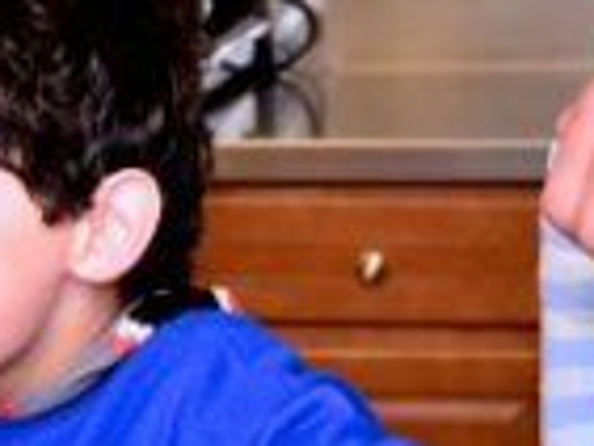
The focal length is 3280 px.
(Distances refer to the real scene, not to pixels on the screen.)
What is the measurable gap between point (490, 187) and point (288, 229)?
0.70ft

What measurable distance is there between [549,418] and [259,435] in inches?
6.0

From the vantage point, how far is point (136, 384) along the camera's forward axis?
157cm

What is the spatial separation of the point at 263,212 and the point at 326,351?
158 mm

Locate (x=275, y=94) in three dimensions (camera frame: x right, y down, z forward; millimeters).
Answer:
(-24, -145, 3704)

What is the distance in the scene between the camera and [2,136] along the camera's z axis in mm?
1517

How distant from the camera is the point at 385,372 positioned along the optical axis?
3.32 metres

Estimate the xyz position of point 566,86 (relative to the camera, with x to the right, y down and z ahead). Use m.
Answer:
(0.30, -0.15, 3.72)

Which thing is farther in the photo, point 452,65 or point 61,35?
point 452,65

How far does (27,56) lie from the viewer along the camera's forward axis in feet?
5.04

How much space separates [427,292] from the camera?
130 inches

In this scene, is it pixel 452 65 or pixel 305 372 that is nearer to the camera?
pixel 305 372

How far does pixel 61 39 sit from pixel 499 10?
7.67ft

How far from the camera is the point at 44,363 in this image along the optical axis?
1.59m

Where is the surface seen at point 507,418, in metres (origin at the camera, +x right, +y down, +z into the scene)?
(0.21, 0.20, 3.31)

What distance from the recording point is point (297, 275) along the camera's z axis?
10.9ft

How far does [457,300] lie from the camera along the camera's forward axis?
129 inches

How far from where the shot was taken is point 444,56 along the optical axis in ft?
12.7

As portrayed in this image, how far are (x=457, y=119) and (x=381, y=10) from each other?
0.40 metres

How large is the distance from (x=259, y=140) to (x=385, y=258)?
0.18 meters
